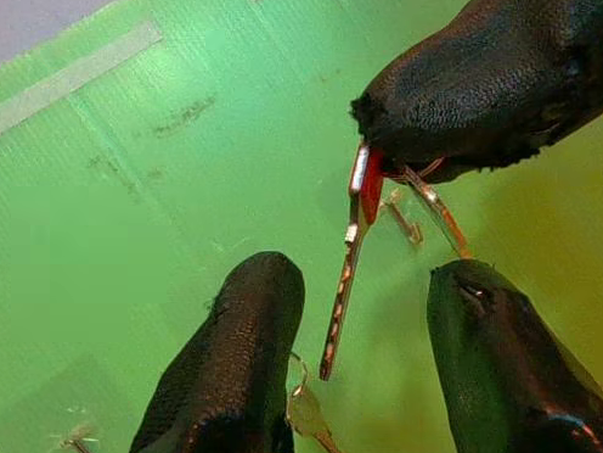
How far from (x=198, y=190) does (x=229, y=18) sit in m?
0.08

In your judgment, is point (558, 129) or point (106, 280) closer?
point (558, 129)

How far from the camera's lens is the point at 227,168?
21.7cm

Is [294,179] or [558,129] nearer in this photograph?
[558,129]

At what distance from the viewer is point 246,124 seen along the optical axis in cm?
21.9

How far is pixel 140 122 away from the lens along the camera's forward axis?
216mm

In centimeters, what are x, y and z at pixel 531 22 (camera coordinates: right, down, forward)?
(3.6, -3.2, 7.7)

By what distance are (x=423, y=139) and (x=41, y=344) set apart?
0.19 meters

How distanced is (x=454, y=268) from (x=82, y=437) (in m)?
0.18

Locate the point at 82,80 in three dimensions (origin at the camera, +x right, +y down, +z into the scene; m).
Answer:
(-0.092, -0.061, 0.216)

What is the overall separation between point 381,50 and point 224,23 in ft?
0.23

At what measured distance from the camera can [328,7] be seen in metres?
0.23

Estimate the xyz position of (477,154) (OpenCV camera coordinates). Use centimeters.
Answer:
(3.1, -1.3, 8.6)

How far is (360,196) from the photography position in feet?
0.31

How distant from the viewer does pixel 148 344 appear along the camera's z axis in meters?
0.21

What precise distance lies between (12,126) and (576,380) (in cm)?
22.4

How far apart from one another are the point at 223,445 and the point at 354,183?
0.05 meters

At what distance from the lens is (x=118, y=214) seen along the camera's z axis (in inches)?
8.31

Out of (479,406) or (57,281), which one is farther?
(57,281)

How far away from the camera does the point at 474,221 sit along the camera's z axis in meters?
0.22

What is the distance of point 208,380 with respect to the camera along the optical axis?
0.212ft
